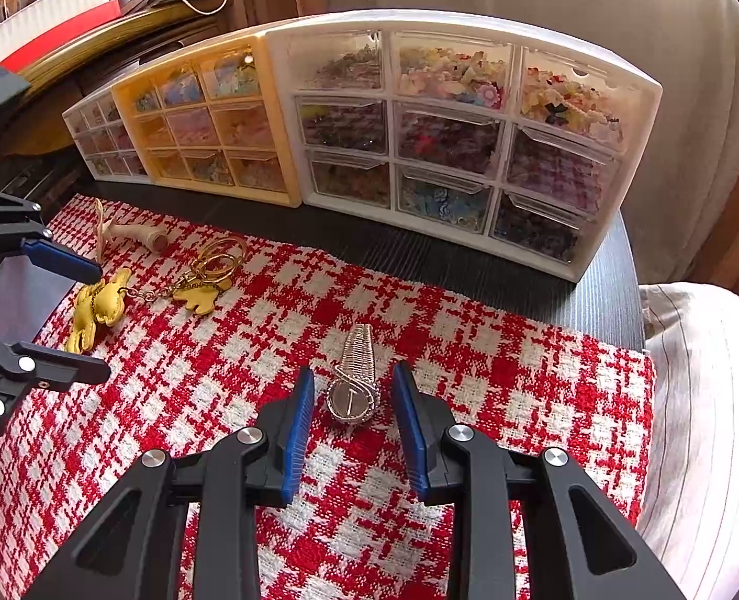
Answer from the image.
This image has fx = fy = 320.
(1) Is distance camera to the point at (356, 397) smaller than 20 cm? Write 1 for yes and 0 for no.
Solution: 1
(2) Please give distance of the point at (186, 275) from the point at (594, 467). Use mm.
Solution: I get 231 mm.
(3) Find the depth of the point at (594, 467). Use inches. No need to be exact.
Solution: 4 in or so.
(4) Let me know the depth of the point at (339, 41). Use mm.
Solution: 110 mm, roughly.
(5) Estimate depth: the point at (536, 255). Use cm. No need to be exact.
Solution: 16 cm or so.
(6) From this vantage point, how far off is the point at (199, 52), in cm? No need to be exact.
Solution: It's roughly 12 cm from the lens.
